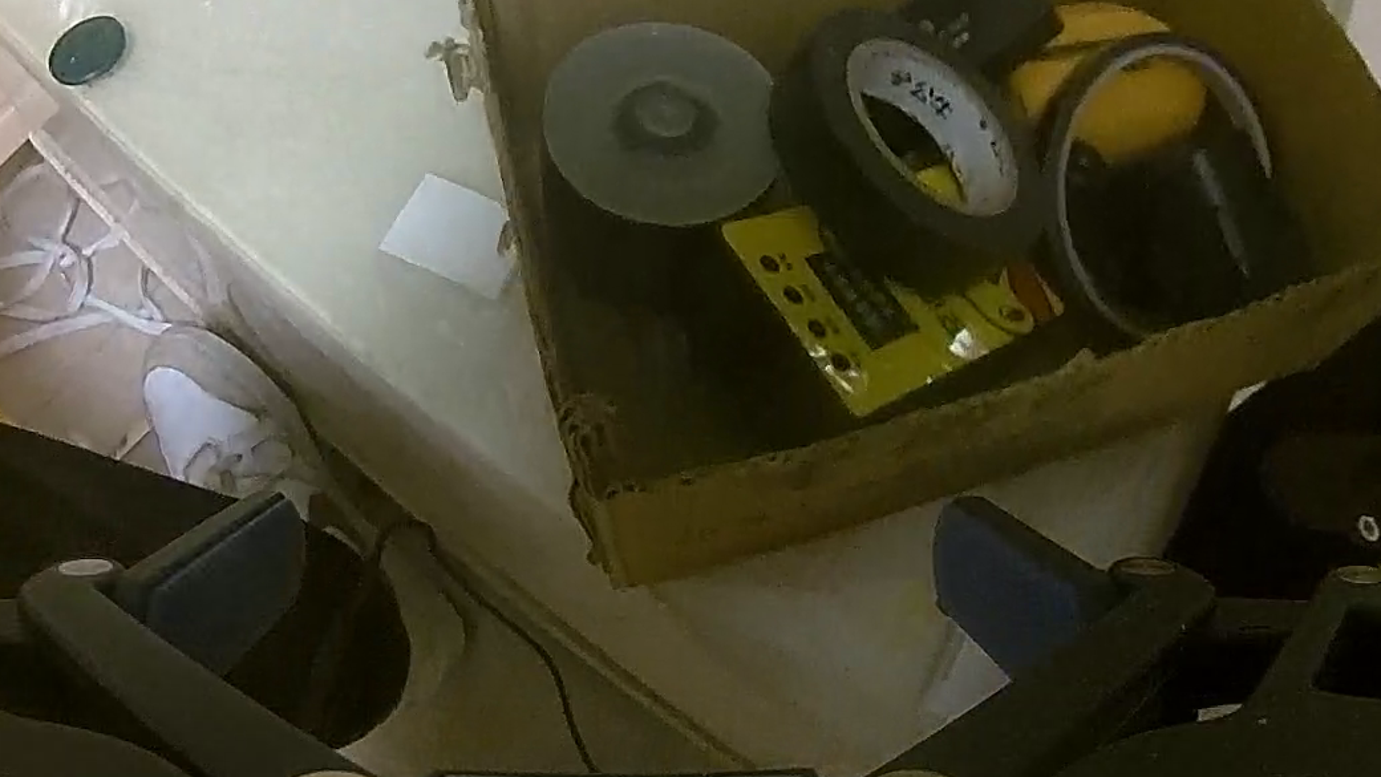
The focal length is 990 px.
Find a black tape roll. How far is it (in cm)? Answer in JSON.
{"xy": [861, 60], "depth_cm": 23.3}
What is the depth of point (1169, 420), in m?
0.243
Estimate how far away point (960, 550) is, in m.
0.125
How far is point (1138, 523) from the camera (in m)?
0.241
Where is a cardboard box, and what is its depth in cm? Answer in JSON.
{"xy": [668, 497], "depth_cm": 17.1}
